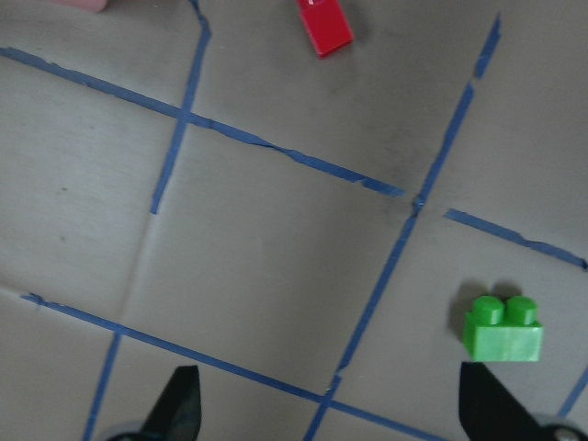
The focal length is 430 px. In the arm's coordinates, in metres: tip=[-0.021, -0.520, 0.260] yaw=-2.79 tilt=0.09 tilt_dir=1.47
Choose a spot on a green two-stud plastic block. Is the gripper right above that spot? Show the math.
Green two-stud plastic block: at (501, 333)
Where the gripper would land: (320, 231)
Offset right in the image ≈ 0.167 m
Offset up in the image ≈ -0.095 m
Image right, in the arm's axes = (cos(yaw), sin(yaw)) = (cos(-2.79), sin(-2.79)) = (-0.939, -0.344)
Image up, in the arm's axes = (-sin(yaw), cos(yaw)) = (0.344, -0.939)
Move = offset right · image right + offset up · image up = 0.167 · (-0.939, -0.344) + (-0.095) · (0.344, -0.939) = (-0.189, 0.032) m
Goal = tip + move = (-0.021, -0.520) + (-0.189, 0.032) = (-0.210, -0.488) m
Distance to move = √((-0.189)² + 0.032²) = 0.192 m
Lined up (within 0.02 m)? 0.192 ≥ 0.02, so no
